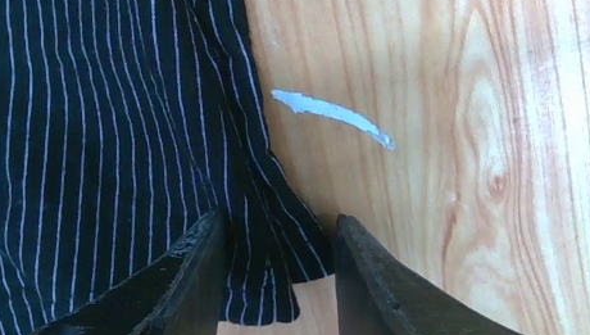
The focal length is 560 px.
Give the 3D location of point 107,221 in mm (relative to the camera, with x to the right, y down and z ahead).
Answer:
(-54, 15, 158)

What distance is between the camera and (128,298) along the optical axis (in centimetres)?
8.9

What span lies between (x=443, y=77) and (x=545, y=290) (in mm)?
62

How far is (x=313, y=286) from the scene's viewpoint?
16.2cm

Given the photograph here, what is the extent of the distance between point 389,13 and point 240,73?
0.040m

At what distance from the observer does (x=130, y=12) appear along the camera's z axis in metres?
0.138

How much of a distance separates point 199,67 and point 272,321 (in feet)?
0.250

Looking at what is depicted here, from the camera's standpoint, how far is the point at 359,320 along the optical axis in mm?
100

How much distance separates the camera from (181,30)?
0.134m

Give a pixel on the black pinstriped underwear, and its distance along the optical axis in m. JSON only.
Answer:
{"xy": [13, 78], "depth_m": 0.151}

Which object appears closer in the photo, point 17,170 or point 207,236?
point 207,236

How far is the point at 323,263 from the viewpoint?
15.7 cm

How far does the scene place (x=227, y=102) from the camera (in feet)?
0.470

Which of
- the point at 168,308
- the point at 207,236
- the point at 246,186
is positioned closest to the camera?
the point at 168,308

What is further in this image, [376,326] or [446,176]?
[446,176]

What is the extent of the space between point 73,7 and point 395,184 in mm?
96

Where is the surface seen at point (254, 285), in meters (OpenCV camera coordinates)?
(-0.011, 0.033, 0.156)

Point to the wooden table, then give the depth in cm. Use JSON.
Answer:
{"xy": [564, 104], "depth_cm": 12.9}

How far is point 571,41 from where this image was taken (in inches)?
4.89
